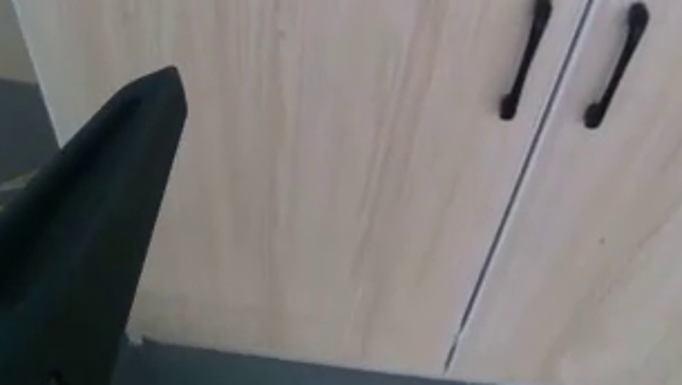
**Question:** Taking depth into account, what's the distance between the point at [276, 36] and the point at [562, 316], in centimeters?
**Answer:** 53.7 cm

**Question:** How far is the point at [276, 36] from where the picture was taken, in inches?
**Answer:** Its depth is about 23.4 in.

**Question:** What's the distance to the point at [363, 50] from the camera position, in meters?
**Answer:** That's 0.594 m.

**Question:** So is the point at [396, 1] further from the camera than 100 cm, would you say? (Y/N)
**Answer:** N

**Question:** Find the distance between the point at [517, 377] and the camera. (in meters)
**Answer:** Around 1.077 m.

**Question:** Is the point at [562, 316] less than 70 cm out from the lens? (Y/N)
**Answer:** N

